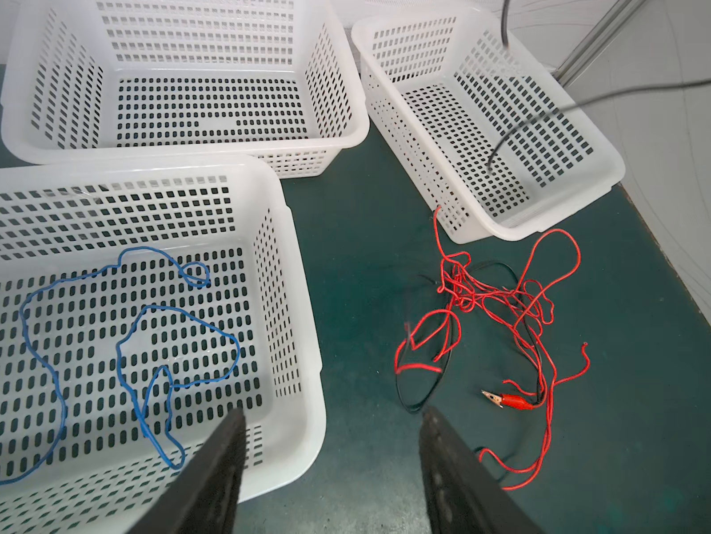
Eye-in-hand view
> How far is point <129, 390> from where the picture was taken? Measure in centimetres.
27.1
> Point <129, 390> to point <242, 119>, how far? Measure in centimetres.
34.6
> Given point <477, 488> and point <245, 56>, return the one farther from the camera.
point <245, 56>
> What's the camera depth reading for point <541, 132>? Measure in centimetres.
48.5
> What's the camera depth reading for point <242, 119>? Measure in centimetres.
41.6
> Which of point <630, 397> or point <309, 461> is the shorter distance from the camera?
point <309, 461>
